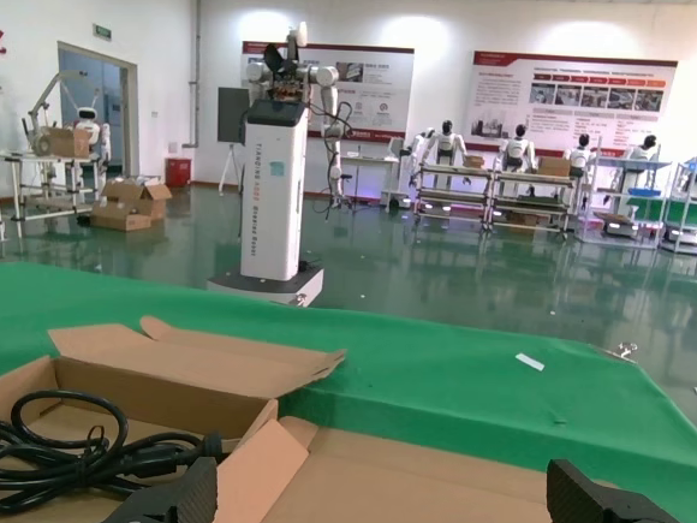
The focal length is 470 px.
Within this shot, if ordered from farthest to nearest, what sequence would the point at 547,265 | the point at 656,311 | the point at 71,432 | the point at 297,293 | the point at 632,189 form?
the point at 632,189
the point at 547,265
the point at 656,311
the point at 297,293
the point at 71,432

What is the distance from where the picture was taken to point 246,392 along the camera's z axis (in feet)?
1.47

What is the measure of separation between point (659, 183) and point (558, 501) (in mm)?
6766

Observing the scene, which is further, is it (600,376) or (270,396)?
(600,376)

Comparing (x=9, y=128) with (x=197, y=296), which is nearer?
(x=197, y=296)

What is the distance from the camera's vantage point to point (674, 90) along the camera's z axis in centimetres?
575.6

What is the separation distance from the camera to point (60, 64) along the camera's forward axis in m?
5.21

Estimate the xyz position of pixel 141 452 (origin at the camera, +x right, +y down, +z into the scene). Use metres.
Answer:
(-0.169, 0.156, 0.376)

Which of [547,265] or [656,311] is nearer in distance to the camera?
[656,311]

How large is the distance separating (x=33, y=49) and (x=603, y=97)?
6.55m

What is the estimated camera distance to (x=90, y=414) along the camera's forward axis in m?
0.47

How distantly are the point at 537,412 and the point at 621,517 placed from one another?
18.07 inches

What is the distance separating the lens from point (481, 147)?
6263 millimetres

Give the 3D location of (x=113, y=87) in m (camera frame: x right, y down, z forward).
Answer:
(-2.960, -2.194, 5.929)

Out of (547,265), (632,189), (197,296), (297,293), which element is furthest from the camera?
(632,189)

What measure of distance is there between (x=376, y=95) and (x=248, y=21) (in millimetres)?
2065

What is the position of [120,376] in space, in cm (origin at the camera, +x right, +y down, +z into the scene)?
(-23.1, 11.7, 47.0)

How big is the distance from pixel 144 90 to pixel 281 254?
15.756 feet

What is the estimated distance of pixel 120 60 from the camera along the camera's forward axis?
5797 mm

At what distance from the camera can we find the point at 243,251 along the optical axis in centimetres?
261.7

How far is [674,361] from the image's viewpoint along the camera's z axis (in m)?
2.69

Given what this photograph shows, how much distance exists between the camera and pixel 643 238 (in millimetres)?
5678

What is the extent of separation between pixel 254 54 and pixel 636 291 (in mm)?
5506
